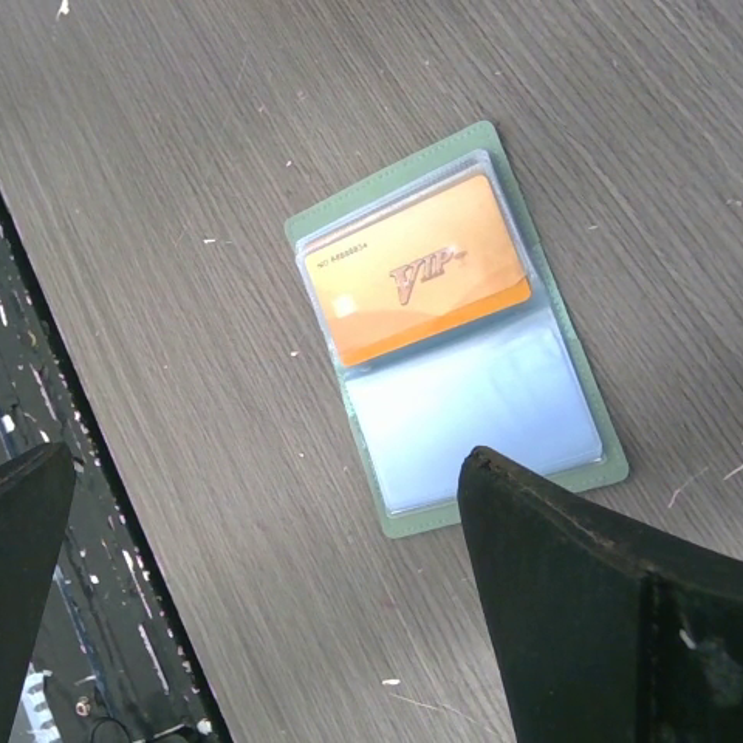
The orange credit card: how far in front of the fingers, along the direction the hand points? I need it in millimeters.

134 millimetres

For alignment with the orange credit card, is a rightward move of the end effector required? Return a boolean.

true

